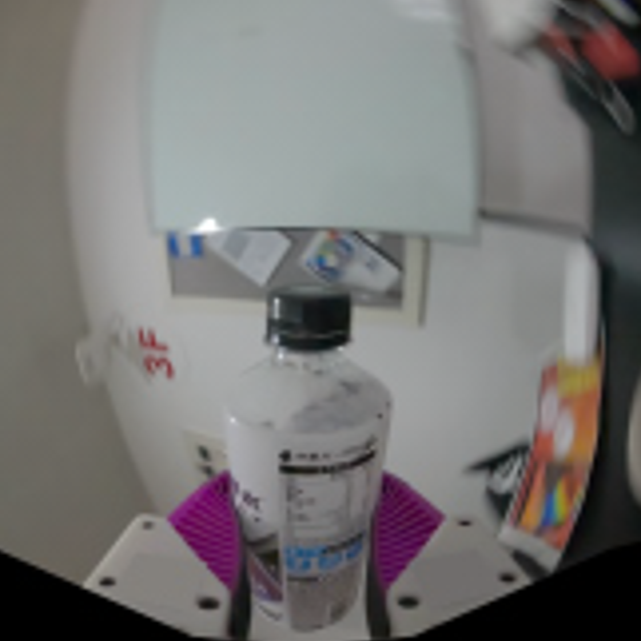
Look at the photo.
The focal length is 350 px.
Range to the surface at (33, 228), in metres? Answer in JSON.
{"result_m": 1.208}
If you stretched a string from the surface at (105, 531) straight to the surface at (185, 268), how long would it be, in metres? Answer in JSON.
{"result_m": 1.864}
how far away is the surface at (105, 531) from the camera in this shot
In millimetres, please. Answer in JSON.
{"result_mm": 1654}
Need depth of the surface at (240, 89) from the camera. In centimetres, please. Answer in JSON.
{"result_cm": 70.5}
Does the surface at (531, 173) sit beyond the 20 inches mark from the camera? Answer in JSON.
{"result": true}
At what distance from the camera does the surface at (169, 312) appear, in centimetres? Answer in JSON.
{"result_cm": 145.3}
